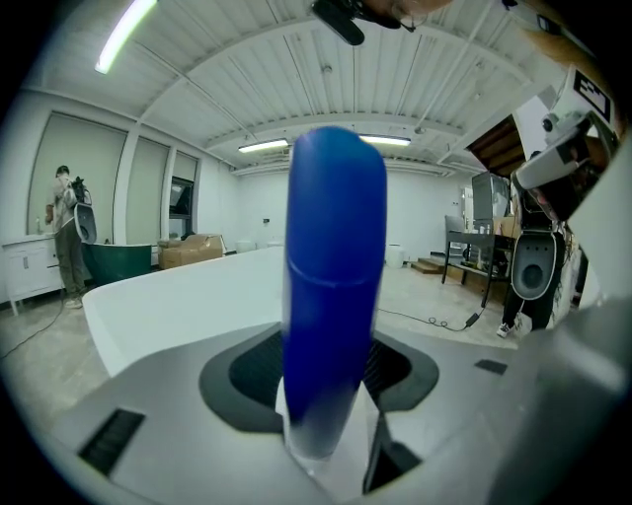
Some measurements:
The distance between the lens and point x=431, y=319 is 1.15 m.
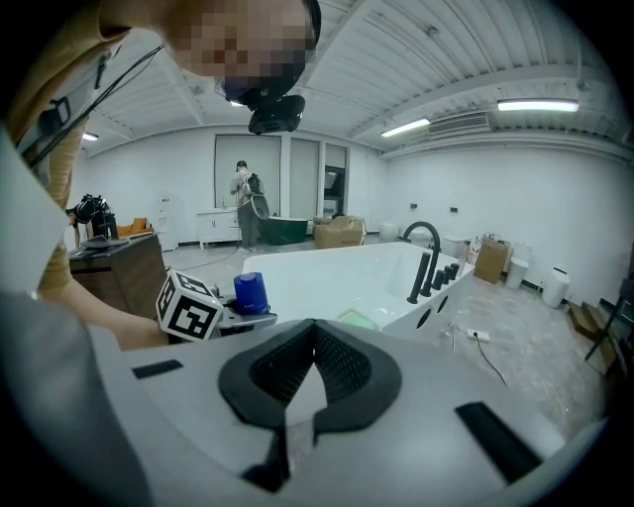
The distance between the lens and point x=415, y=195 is 3.49 m.
